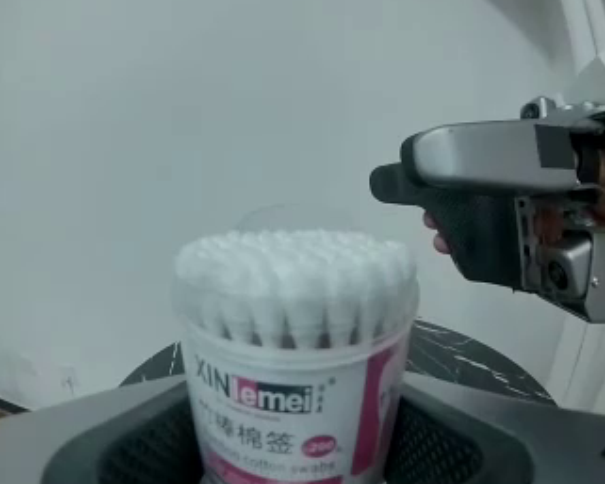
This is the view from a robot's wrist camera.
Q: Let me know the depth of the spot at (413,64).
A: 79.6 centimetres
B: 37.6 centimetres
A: A
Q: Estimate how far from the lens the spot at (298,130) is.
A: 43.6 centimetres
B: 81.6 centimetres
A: B
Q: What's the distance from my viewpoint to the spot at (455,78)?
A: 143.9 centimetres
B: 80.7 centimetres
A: B
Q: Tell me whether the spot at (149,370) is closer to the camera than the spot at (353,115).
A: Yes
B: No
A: A
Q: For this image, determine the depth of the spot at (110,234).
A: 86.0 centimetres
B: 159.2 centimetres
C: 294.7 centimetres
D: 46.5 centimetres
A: A
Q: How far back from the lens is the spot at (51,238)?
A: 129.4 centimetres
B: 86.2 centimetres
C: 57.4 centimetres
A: B
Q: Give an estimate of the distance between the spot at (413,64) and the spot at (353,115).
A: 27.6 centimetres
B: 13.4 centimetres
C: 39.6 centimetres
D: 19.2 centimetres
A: A
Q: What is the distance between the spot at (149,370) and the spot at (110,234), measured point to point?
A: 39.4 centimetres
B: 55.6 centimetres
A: B
